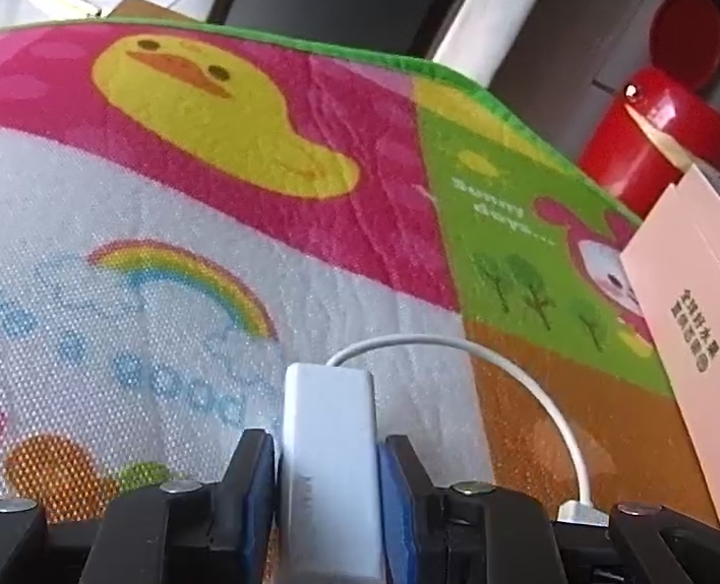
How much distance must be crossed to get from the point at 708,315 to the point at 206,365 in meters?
0.220

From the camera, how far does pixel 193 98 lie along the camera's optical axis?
30.7cm

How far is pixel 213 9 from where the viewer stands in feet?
4.071

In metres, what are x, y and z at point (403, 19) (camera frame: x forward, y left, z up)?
(1.185, -0.073, 0.442)

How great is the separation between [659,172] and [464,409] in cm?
108.3

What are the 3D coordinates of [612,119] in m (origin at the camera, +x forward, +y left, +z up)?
(1.242, -0.438, 0.295)

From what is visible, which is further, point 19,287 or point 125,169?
point 125,169

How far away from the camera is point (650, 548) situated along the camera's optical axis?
84 mm

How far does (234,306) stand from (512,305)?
129mm

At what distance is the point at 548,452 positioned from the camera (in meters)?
0.233

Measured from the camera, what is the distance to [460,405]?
23.2 cm

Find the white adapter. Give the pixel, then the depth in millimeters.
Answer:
(328, 467), 142 millimeters

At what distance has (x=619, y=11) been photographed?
1.303m

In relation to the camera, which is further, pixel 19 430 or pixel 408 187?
pixel 408 187

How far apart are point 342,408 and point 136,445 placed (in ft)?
0.150

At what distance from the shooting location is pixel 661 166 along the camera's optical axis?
3.856 feet

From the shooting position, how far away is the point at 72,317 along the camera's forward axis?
0.580ft

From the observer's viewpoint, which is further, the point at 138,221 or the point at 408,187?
the point at 408,187
